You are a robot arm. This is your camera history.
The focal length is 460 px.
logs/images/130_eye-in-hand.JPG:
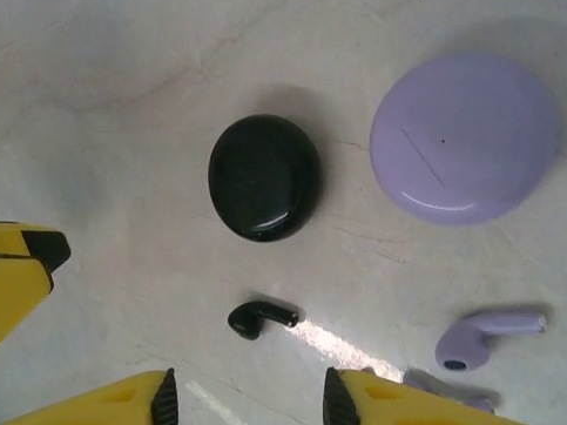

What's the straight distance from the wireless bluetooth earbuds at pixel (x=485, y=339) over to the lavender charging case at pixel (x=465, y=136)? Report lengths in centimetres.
approx. 6.7cm
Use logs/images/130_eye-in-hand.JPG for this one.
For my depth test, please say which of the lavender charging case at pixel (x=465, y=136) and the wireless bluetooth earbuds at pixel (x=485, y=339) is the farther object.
the wireless bluetooth earbuds
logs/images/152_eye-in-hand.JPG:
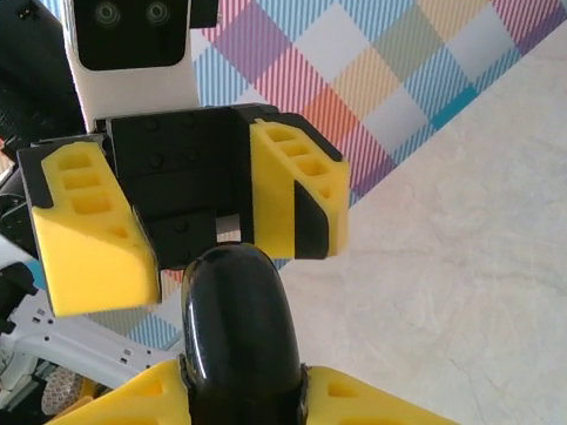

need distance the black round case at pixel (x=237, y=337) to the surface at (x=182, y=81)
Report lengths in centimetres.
approx. 14.1cm
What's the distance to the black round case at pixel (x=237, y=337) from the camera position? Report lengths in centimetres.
approx. 7.6cm
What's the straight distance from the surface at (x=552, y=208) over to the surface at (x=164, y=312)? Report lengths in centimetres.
approx. 65.7cm
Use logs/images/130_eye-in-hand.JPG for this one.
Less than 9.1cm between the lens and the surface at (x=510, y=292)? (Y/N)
N
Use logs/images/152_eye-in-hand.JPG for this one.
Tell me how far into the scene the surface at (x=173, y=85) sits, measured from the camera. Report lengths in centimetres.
approx. 18.9cm
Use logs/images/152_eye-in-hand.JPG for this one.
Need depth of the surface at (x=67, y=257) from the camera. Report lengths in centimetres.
approx. 12.6cm
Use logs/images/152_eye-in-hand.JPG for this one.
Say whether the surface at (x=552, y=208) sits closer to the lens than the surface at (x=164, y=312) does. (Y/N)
Y
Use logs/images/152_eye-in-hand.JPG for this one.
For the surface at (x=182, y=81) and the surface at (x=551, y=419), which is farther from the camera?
the surface at (x=551, y=419)
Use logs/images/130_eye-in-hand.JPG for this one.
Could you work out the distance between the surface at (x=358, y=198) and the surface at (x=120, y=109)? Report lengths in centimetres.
approx. 14.6cm
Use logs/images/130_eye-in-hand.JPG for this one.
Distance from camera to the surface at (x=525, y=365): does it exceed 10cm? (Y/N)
Y
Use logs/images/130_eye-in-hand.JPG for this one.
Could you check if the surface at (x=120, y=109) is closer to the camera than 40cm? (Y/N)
Y
